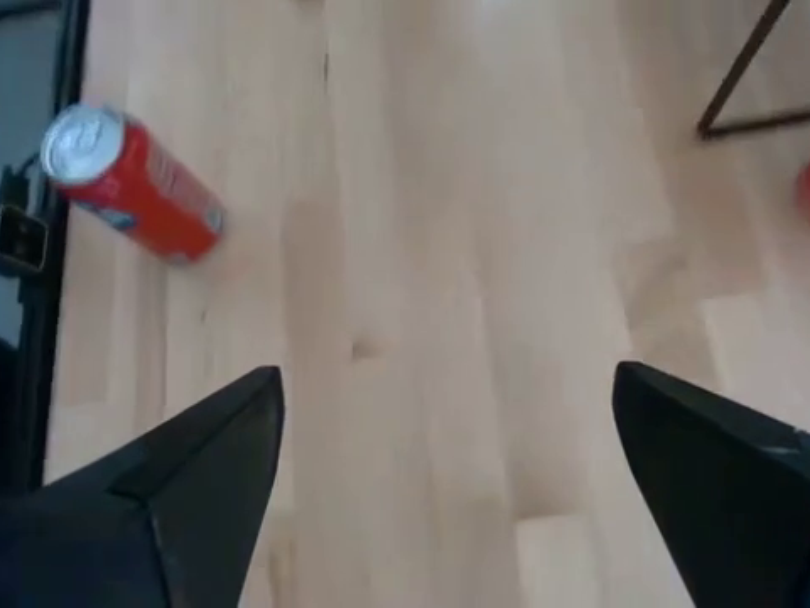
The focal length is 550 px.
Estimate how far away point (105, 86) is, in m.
0.497
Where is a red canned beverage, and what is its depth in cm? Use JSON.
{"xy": [108, 168], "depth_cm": 31.4}
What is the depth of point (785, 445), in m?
0.070
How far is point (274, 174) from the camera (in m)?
0.440
